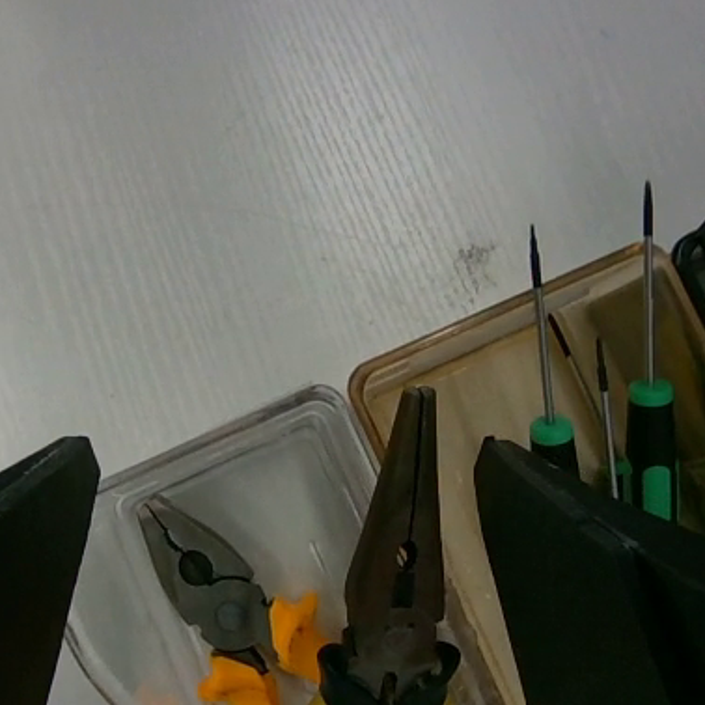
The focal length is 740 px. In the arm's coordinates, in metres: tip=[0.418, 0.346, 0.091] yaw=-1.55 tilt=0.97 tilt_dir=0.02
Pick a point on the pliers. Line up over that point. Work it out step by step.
Pliers: pixel (256, 633)
Where the gripper would land: (285, 448)
Error right in the image ≈ -0.009 m
Error up in the image ≈ -0.052 m
Image right, in the arm's axes = (cos(yaw), sin(yaw)) = (cos(-1.55), sin(-1.55)) = (0.021, -1.000)
Image up, in the arm's axes = (-sin(yaw), cos(yaw)) = (1.000, 0.021)
Move = error right · image right + error up · image up = -0.009 · (0.021, -1.000) + (-0.052) · (1.000, 0.021) = (-0.052, 0.008) m
New position = tip + move = (0.418, 0.346) + (-0.052, 0.008) = (0.366, 0.354) m
Distance to move = √((-0.052)² + 0.008²) = 0.053 m
Lined up to begin with (within 0.02 m)? 0.053 ≥ 0.02, so no
